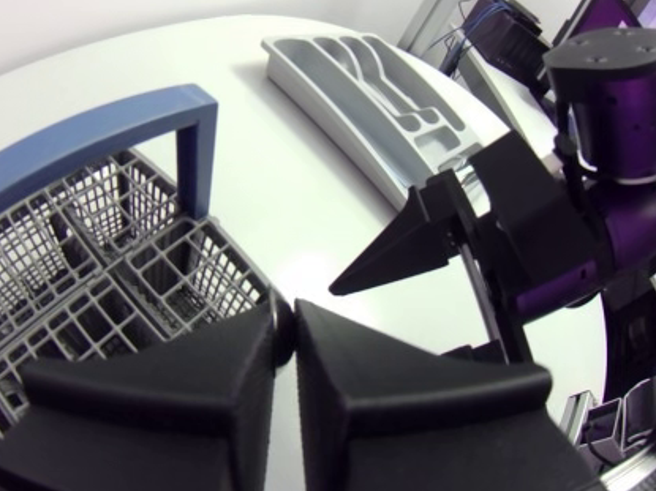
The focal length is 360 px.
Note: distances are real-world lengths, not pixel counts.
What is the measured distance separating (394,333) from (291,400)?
12.8cm

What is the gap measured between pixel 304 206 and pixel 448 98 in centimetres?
52.0

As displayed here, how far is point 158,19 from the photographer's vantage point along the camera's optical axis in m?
0.48

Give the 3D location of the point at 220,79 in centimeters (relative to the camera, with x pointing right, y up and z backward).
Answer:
(-14.9, 23.5, -45.2)

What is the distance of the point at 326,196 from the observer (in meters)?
0.41

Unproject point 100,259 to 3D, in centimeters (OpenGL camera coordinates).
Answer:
(-11.8, -0.9, -16.0)

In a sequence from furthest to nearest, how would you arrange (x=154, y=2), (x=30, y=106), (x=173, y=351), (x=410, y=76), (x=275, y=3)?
(x=275, y=3) > (x=410, y=76) > (x=154, y=2) > (x=30, y=106) > (x=173, y=351)

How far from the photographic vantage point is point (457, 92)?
0.77 meters

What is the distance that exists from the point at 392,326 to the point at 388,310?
0.02 meters

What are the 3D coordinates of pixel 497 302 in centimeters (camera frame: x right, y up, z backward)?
(8.2, -2.8, -15.8)

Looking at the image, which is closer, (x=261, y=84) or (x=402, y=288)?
(x=402, y=288)

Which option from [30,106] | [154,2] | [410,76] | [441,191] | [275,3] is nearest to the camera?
[441,191]

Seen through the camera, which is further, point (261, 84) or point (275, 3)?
point (275, 3)

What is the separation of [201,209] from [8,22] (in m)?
0.45

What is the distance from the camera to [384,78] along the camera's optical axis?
0.58 metres

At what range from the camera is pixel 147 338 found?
0.16 metres

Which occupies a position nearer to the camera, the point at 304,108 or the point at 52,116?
the point at 52,116

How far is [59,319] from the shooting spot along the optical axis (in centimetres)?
13.7

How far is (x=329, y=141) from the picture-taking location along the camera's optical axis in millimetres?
468

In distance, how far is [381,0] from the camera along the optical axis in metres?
0.92

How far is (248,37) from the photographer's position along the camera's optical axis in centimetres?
54.4

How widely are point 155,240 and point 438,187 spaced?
0.538 feet

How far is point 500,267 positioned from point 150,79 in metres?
0.46
